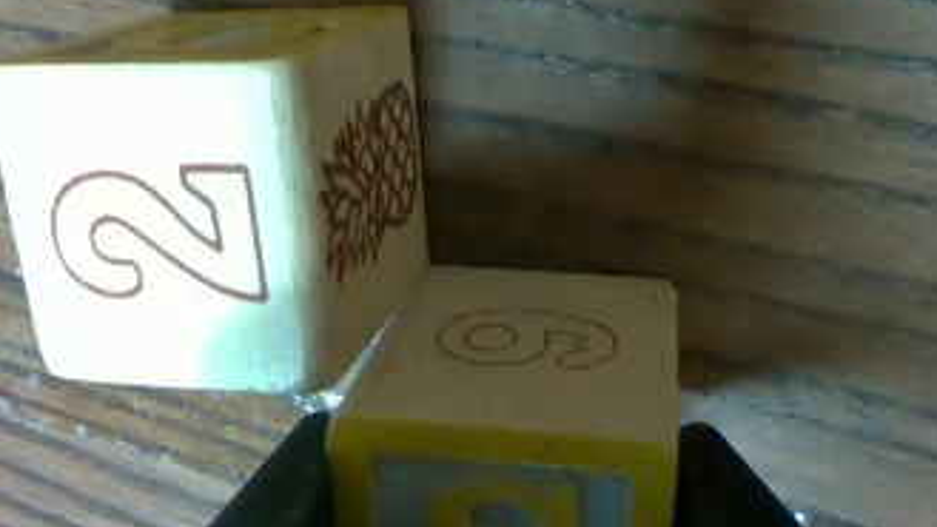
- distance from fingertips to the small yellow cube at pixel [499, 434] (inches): 0.9
